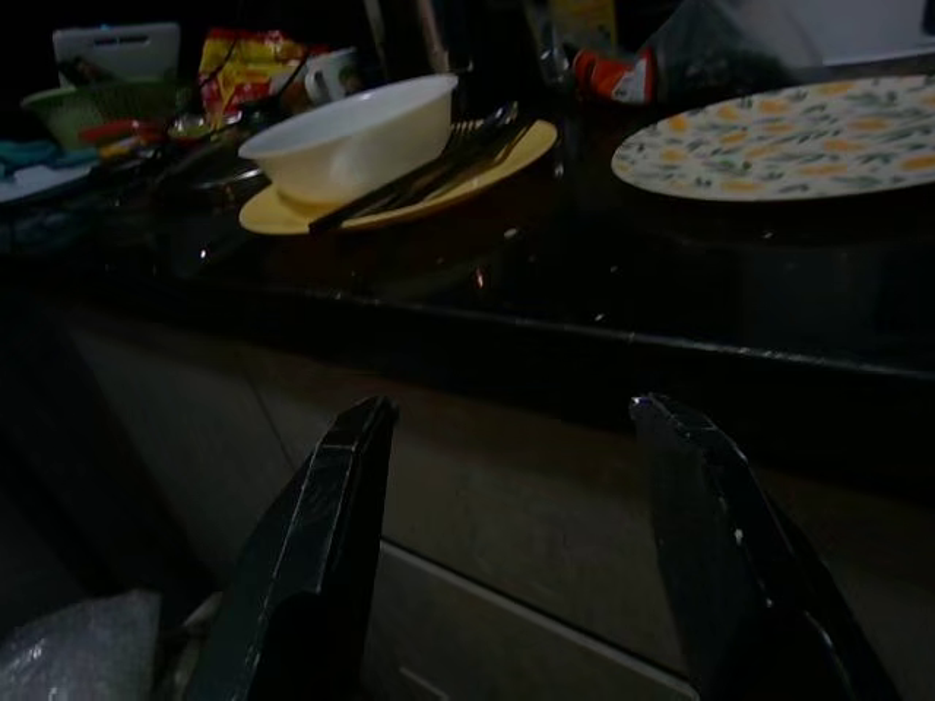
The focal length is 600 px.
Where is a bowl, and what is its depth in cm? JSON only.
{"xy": [342, 149], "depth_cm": 34.9}
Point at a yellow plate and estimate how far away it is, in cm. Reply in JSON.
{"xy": [271, 212], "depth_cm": 39.4}
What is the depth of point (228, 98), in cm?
78.2
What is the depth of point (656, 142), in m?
0.350
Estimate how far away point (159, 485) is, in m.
0.807
